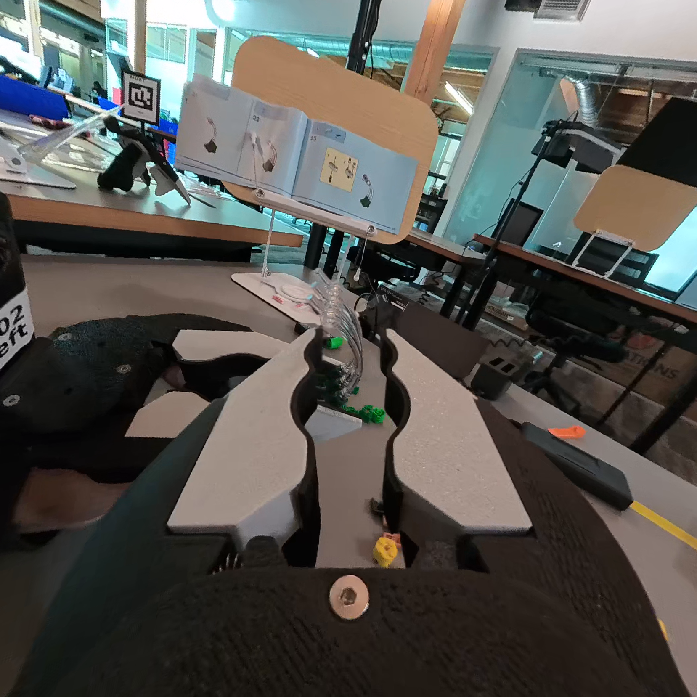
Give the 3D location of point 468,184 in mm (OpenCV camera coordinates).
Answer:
(1338, -1802, 3822)

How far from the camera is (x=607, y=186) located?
4.190 feet

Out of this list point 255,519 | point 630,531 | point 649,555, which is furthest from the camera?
point 630,531

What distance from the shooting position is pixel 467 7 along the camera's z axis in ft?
11.27

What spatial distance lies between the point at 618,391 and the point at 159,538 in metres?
3.97

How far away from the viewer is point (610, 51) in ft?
9.51

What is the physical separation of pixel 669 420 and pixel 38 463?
7.102ft

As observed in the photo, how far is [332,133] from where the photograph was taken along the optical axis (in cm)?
56.3

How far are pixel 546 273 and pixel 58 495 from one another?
1850mm

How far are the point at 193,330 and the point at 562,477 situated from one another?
0.18m

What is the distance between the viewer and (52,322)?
37.5 centimetres

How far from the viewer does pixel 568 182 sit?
10.706 feet

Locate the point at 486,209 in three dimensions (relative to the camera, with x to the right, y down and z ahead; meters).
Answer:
(1.540, -1.533, 3.822)

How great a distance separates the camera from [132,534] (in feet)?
0.20

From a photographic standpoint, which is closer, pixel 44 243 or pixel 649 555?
pixel 649 555

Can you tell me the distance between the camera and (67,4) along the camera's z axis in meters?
5.27

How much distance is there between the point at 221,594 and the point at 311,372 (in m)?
0.06

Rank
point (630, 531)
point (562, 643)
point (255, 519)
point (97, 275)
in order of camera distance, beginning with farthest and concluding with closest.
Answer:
point (97, 275) → point (630, 531) → point (255, 519) → point (562, 643)

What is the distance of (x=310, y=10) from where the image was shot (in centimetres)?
449.7

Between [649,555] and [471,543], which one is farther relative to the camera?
[649,555]

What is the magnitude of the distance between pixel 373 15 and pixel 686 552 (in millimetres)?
988

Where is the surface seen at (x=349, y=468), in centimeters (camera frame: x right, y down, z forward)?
(0.2, 11.4, 31.3)

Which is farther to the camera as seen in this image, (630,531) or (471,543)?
(630,531)
